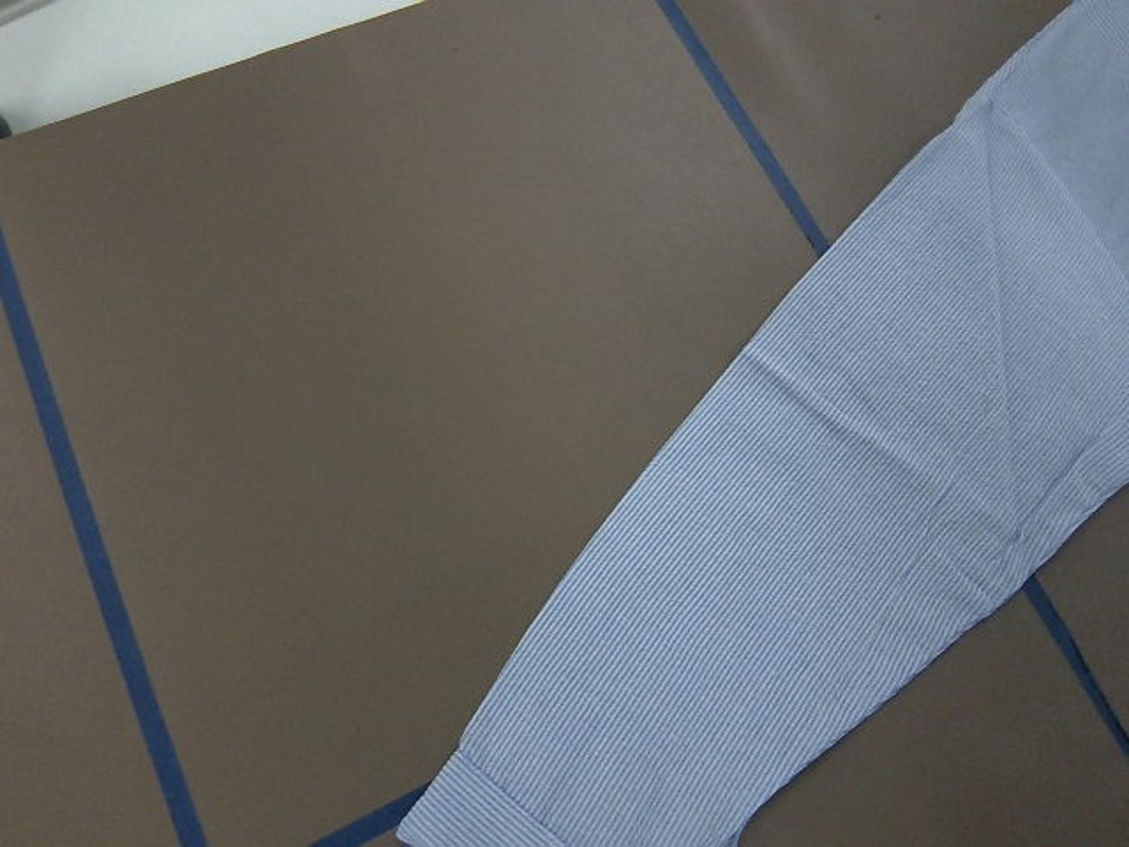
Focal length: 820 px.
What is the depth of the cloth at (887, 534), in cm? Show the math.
Actual size ~ 17.3 cm
Edges: (721, 380), (980, 619)
Size in pixels = sqrt((980 - 721)**2 + (619 - 380)**2) = 352 px
Depth = focal length * actual size / size in pixels = 820 * 17.3 / 352 = 40.3 cm
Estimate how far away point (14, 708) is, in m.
0.355
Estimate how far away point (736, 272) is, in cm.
44.8
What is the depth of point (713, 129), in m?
0.475
